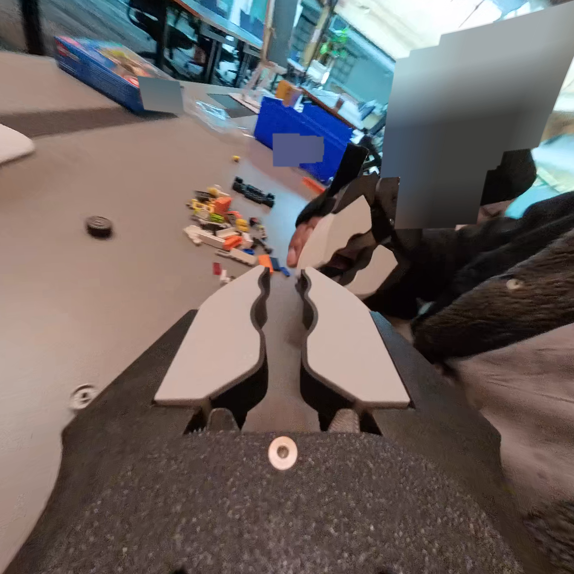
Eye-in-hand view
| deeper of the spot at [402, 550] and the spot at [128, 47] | The spot at [128, 47]. |
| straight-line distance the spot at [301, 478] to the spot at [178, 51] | 233 inches. |
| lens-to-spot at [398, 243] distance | 9 inches. |
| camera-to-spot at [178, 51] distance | 159 inches. |
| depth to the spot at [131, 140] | 15 inches. |
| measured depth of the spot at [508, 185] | 6 inches. |
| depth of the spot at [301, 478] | 2 inches. |
